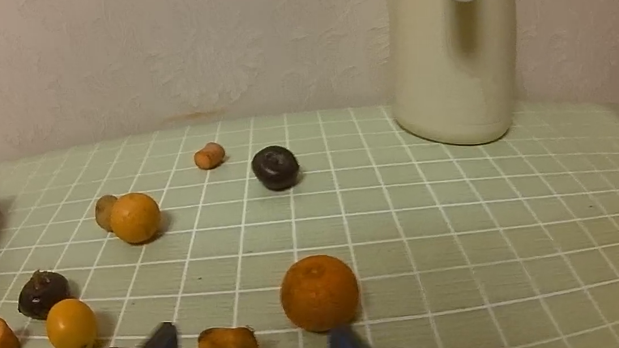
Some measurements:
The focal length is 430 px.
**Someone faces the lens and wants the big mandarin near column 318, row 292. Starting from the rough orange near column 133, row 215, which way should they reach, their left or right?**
left

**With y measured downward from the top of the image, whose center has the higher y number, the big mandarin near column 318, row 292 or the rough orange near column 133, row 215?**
the big mandarin

